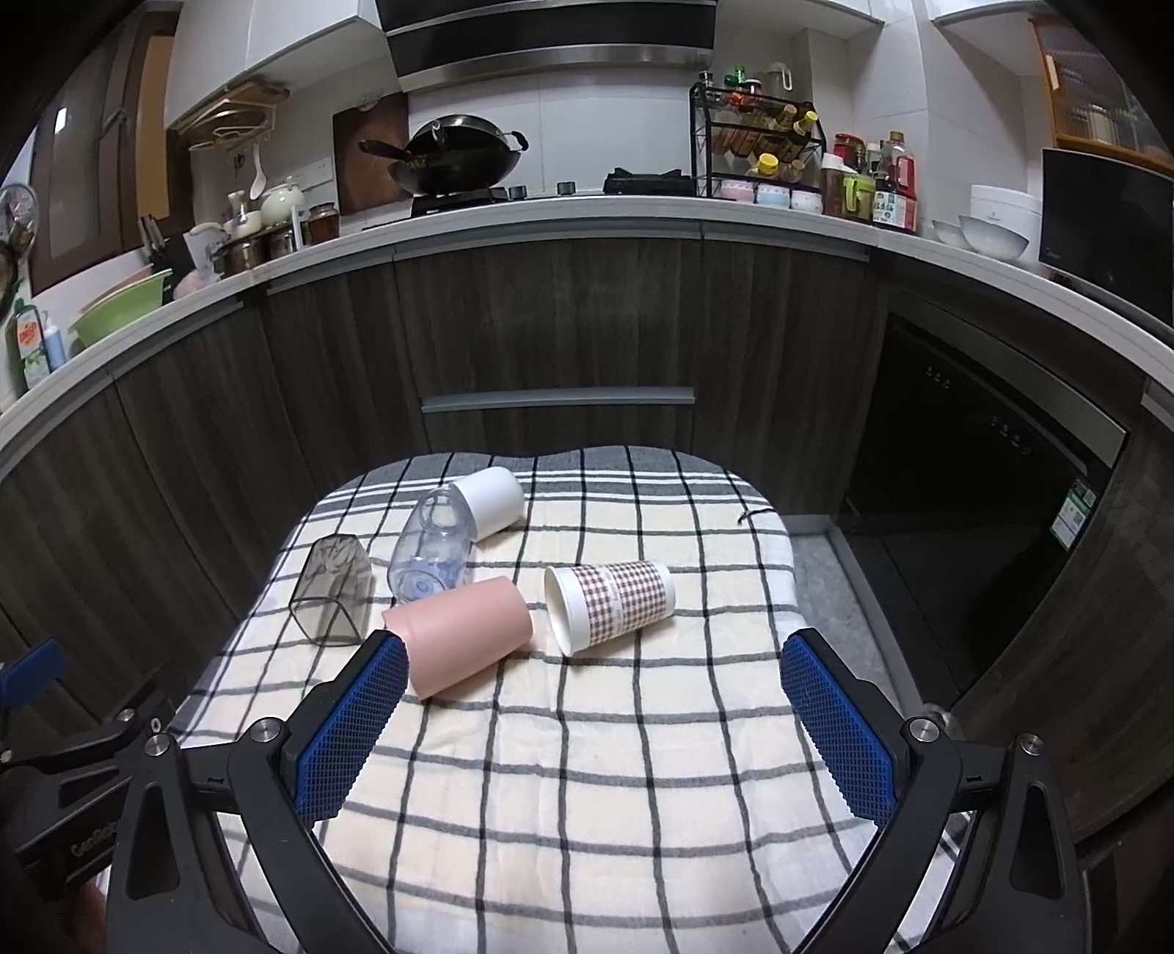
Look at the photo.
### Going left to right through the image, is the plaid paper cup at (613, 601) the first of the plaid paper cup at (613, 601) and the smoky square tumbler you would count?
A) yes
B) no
B) no

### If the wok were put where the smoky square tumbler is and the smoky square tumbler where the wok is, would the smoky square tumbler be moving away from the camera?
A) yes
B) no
A) yes

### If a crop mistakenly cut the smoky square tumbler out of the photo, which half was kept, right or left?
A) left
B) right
B) right

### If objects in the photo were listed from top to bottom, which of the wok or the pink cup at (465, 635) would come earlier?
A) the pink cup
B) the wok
B) the wok

